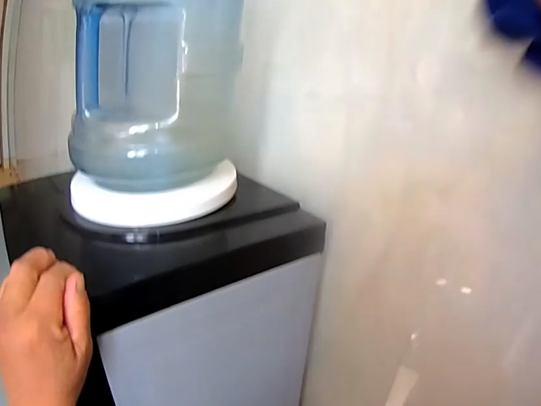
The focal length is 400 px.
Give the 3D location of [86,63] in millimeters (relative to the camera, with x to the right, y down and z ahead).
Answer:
(-167, -127, 319)

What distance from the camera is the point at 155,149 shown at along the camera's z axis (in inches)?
15.34

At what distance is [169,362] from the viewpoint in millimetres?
338

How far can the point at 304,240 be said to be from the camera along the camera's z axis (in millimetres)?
401

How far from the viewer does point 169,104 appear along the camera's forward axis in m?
0.338

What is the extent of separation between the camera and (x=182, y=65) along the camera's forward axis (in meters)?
0.321

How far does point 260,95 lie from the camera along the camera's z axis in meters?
0.559

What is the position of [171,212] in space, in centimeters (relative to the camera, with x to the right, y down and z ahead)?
(-9.8, 0.8, 38.7)

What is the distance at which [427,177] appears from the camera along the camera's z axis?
38.6cm

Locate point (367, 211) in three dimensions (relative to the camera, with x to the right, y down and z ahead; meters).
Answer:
(0.109, 0.008, 0.448)

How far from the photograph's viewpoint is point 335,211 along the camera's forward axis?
0.485 meters

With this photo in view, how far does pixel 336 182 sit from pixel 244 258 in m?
0.174

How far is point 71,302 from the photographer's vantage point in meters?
0.243
